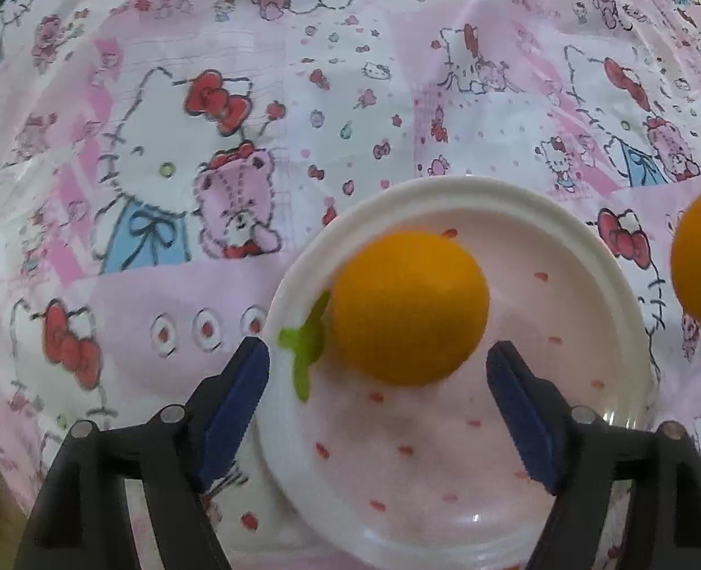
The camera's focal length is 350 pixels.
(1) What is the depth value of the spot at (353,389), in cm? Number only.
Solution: 15.9
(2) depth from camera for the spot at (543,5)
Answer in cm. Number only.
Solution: 20.3
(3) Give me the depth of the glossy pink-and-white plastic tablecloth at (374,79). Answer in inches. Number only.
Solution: 6.7
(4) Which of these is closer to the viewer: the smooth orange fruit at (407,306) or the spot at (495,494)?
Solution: smooth orange fruit at (407,306)
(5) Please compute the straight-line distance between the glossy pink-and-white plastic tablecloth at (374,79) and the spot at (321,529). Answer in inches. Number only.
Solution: 8.8
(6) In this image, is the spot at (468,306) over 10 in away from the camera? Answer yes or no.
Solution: no
